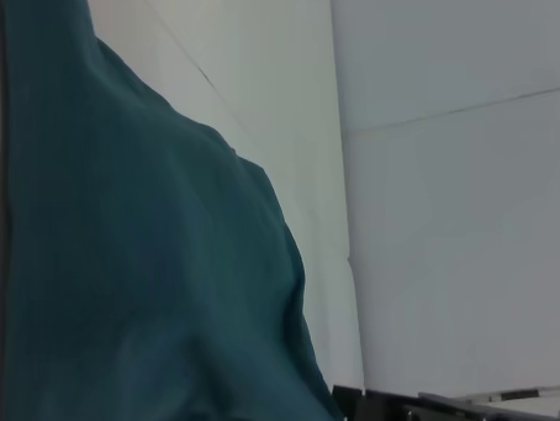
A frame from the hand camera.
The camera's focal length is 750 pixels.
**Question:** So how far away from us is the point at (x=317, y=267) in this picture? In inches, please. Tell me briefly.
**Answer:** In camera coordinates, the point at (x=317, y=267) has a depth of 31.5 inches.

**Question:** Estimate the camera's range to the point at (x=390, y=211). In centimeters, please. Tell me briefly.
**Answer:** The z-distance from the camera to the point at (x=390, y=211) is 99.3 centimeters.

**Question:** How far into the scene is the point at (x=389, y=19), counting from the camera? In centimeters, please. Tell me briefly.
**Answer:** The range from the camera to the point at (x=389, y=19) is 109.9 centimeters.

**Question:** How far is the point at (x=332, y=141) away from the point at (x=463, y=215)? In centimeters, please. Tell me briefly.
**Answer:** The distance from the point at (x=332, y=141) to the point at (x=463, y=215) is 19.5 centimeters.

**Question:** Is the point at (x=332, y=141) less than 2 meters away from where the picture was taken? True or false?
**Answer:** True

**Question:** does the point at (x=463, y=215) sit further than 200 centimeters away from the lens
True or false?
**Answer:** False

